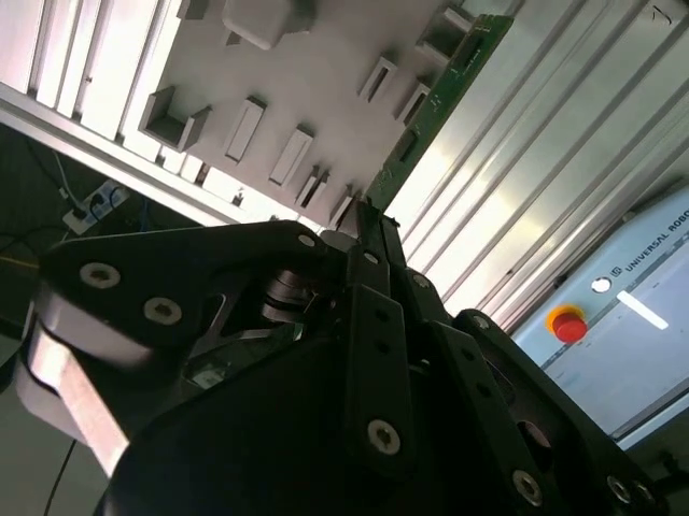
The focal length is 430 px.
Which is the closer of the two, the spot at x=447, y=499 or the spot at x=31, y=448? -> The spot at x=447, y=499, I think.
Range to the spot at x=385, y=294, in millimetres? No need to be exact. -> The depth is 114 mm.
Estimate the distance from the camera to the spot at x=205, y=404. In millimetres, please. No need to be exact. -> 65 mm from the camera.
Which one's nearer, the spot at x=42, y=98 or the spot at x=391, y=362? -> That would be the spot at x=391, y=362.
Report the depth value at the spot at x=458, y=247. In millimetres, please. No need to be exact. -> The camera is 432 mm from the spot at x=458, y=247.
